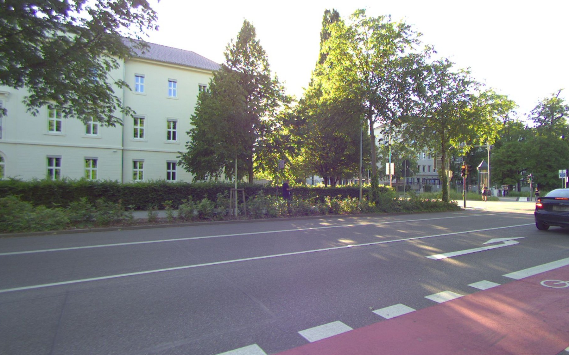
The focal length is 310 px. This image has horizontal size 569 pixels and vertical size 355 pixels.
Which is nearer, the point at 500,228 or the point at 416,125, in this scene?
the point at 500,228

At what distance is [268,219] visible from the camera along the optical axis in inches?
522

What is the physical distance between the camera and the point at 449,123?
1798 centimetres

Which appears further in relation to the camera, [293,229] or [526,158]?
[526,158]

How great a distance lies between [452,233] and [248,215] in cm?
813

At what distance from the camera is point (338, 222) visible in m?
12.1

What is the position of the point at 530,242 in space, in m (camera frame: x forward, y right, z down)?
(7.75, 6.26, 1.58)

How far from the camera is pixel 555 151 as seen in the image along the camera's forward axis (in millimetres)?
51185

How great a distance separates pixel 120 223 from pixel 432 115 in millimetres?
18728

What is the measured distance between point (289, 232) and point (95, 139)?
26.1m

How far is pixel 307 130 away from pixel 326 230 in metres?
14.3

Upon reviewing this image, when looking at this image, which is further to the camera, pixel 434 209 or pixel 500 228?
pixel 434 209

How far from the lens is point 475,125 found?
2023cm

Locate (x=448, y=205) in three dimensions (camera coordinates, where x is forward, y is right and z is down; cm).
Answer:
(2040, 1089, 181)

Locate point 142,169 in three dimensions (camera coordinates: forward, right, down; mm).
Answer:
(30809, -13786, -713)

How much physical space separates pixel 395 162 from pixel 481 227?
172 feet

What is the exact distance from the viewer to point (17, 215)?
10.1 metres

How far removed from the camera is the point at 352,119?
21.1 meters

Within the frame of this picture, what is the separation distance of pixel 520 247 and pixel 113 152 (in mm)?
30884

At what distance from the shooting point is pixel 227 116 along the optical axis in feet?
45.4

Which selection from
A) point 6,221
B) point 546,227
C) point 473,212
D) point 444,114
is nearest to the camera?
point 6,221

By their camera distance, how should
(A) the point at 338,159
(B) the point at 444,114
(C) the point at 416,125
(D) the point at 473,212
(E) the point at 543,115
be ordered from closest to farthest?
(D) the point at 473,212
(B) the point at 444,114
(C) the point at 416,125
(A) the point at 338,159
(E) the point at 543,115

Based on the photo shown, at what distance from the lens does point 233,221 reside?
40.8 ft
